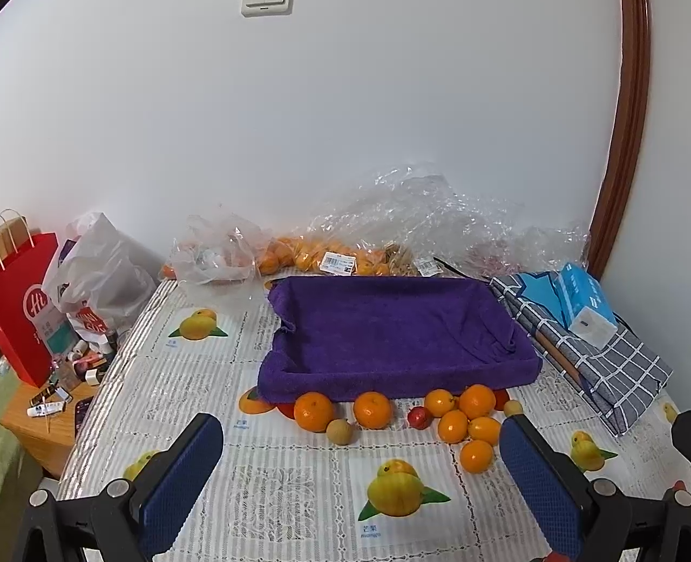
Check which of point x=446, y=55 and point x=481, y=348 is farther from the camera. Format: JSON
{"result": "point x=446, y=55"}

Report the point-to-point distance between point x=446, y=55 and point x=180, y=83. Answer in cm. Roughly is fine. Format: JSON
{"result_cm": 50}

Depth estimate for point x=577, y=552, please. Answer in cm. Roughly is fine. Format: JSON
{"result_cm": 4}

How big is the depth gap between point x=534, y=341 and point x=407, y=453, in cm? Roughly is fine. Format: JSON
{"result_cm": 15}

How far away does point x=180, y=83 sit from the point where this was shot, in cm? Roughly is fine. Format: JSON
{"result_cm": 49}

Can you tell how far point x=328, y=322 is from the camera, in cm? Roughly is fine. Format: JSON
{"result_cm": 47}

